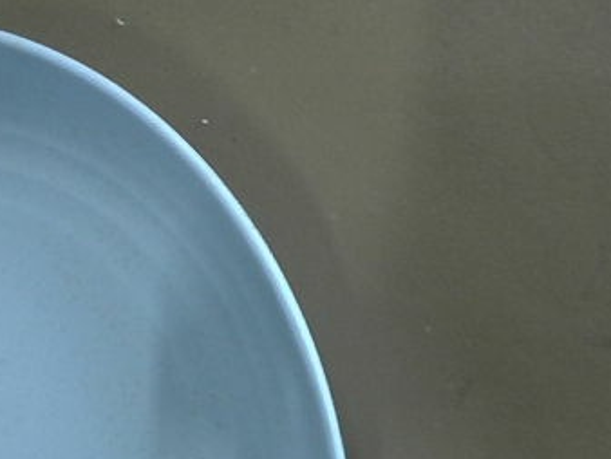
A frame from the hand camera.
Distance of the point at (131, 384) from the lens in inches? Roughly is fine. Answer: 8 inches
What's the distance to the point at (199, 89) from the camera position in inches? Roughly is fine. Answer: 8 inches
The point at (107, 454) is how far from the camera in inches? Roughly is fine. Answer: 8 inches
What's the camera depth reading for the point at (246, 9) in inches? Roughly is fine. Answer: 8 inches
Calculate the distance from the point at (326, 74) to the point at (246, 9). Use inches. Roughly is fine. Answer: 1 inch
What depth does the camera see the point at (505, 37) at in inches? Roughly is fine. Answer: 7 inches
From the viewpoint of this shot, is the point at (382, 26) under 5.1 inches away? (Y/N) Answer: N
The point at (326, 74) is how far from the camera in inches? Roughly is fine. Answer: 8 inches
